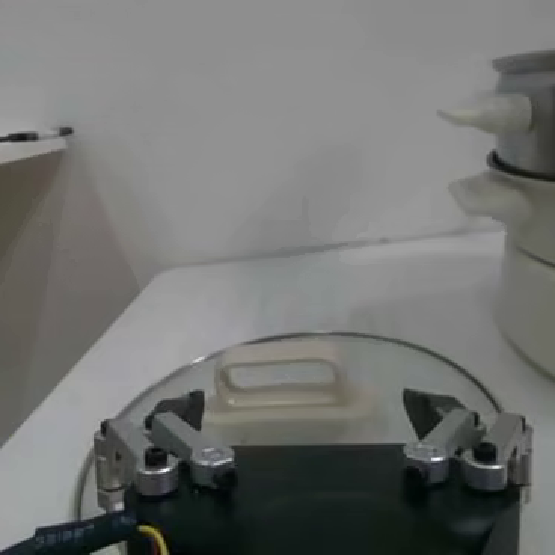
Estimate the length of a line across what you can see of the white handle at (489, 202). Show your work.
Physical size ≈ 2.9 cm
Opposite edges: (486, 216), (497, 177)
Size in pixels = √((497 − 486)² + (216 − 177)²) = 41 px
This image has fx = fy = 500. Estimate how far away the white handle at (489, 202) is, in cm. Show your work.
Distance = focal length × physical size ÷ size in pixels = 500 × 2.9 ÷ 41 = 35.4 cm
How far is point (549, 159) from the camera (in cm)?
29.6
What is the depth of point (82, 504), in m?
0.30
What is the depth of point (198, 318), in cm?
54.9
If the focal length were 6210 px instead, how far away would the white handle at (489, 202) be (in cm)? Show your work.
Distance = focal length × physical size ÷ size in pixels = 6210 × 2.9 ÷ 41 = 439.2 cm
